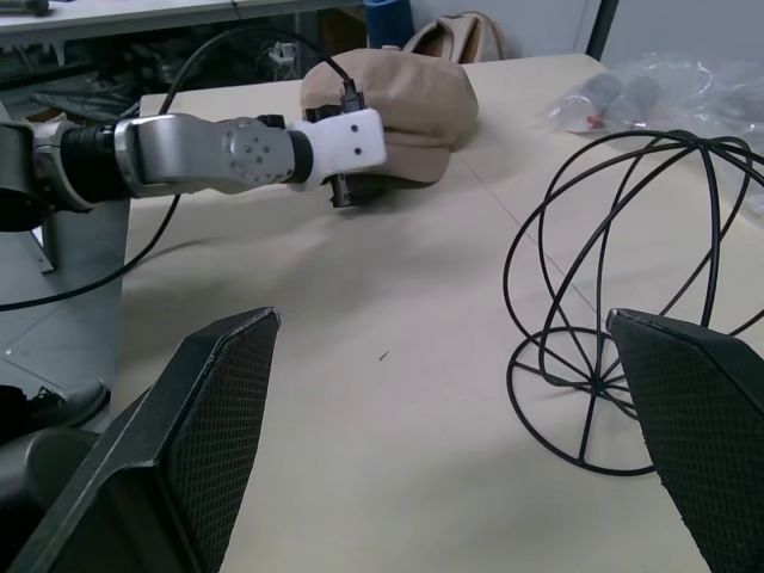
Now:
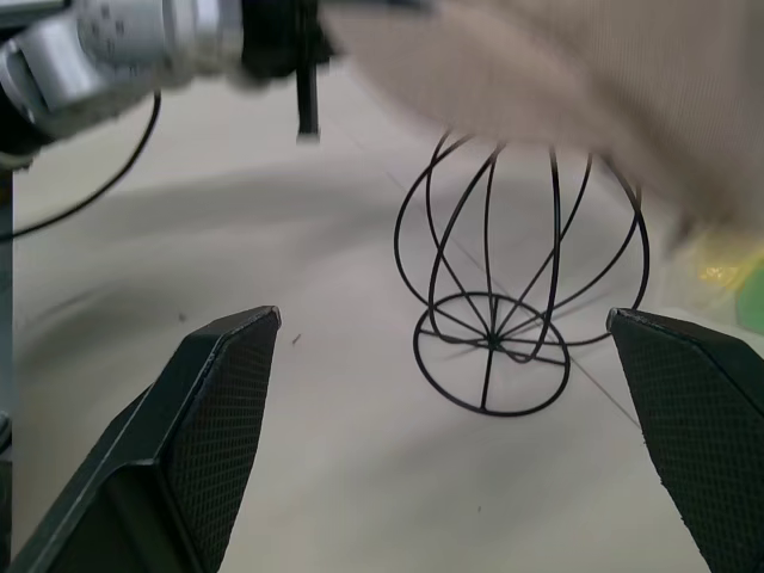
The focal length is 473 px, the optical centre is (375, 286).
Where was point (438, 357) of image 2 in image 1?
[534, 395]
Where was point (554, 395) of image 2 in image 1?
hidden
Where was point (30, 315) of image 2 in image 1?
[142, 298]
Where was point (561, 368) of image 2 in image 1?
hidden
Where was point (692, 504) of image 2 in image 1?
on the gripper
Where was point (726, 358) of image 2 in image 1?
on the gripper
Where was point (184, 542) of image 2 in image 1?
on the gripper
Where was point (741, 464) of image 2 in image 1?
on the gripper
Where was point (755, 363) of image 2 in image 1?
on the gripper
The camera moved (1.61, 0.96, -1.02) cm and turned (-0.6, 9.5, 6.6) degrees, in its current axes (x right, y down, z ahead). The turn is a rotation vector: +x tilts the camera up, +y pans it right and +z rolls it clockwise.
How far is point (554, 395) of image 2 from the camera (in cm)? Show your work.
Same point in image 1: hidden, so can't triangulate
Depth by eye ≈ 33.6 cm
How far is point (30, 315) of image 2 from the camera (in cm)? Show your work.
Same point in image 1: (142, 298)
Lens distortion: small
With the camera's turn undone = (142, 298) rotated by (0.6, -9.5, -6.6) degrees = (38, 328)
Parallax in y = 328 - 315 = 13 px
Pixels from centre = 328 - 286 = 42 px
Depth = (focal length · move down - pixels from centre · move ahead) / parallax = (473 · 0.96 - 42 · (-1.02)) / 13 = (454.08 - (-42.84)) / 13 = 496.92 / 13 = 38.2 cm
